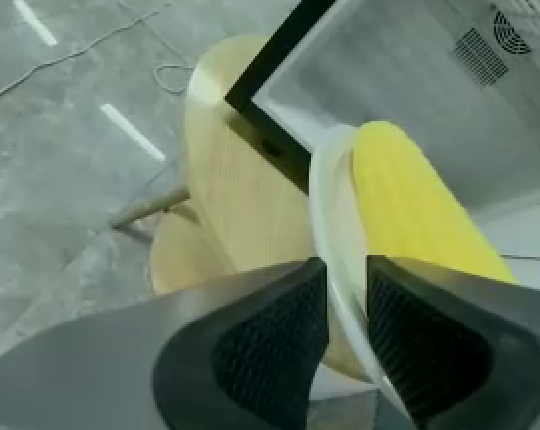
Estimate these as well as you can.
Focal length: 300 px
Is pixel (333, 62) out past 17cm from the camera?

yes

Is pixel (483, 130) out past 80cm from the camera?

no

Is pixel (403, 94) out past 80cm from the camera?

no

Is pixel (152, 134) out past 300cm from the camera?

no

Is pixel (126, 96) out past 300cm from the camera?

no

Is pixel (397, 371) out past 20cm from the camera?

no

